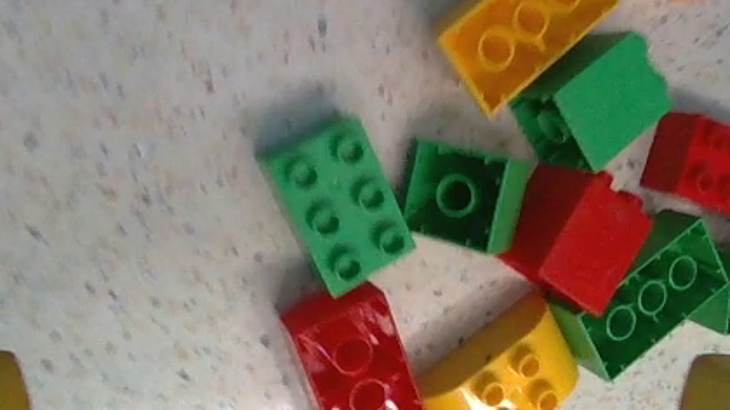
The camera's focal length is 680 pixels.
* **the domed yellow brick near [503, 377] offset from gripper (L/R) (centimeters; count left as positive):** -5.3
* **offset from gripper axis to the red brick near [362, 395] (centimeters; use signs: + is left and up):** [-0.4, -9.6]
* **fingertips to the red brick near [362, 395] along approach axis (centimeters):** 8.6
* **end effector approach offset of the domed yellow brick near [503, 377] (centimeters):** 10.3
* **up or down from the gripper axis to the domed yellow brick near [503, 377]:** down
